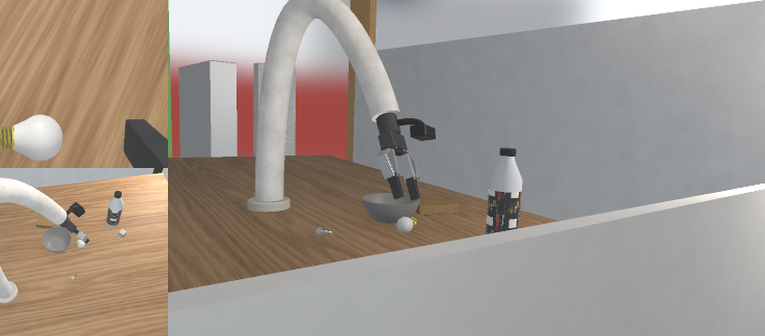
1. Compute the depth of pixel (x=52, y=60) in camera coordinates. Measure in centimetres. A rough figure will do.
Approx. 20 centimetres
2. Compute the depth of pixel (x=95, y=90) in camera coordinates. Measure in centimetres. A rough figure will do.
Approx. 21 centimetres
3. Compute the depth of pixel (x=61, y=50) in camera coordinates. Measure in centimetres. A rough figure will do.
Approx. 20 centimetres
4. Compute the depth of the bulb at (x=33, y=137) in camera coordinates. Measure in centimetres. A rough figure will do.
Approx. 15 centimetres
